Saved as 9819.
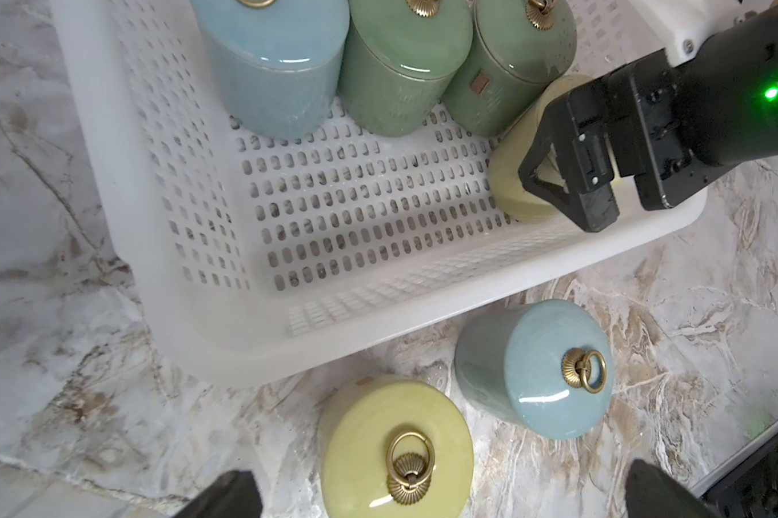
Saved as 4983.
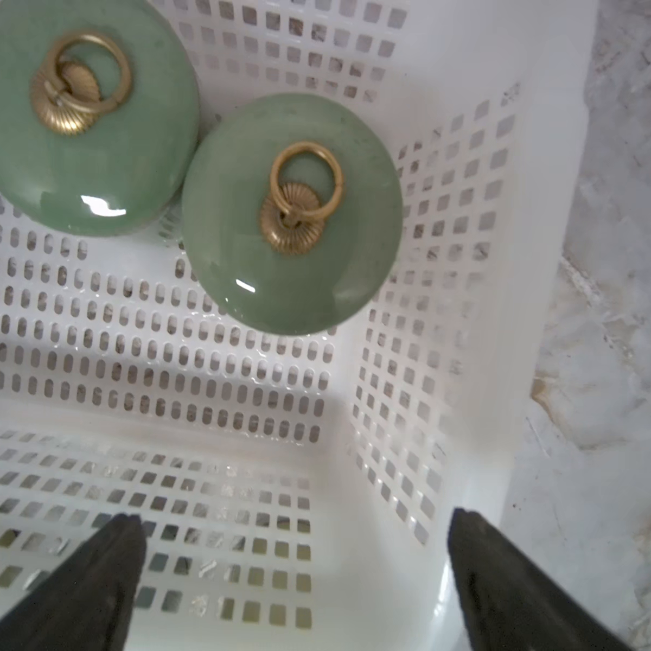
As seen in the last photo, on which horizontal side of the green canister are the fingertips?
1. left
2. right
2. right

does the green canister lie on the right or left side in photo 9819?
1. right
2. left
1. right

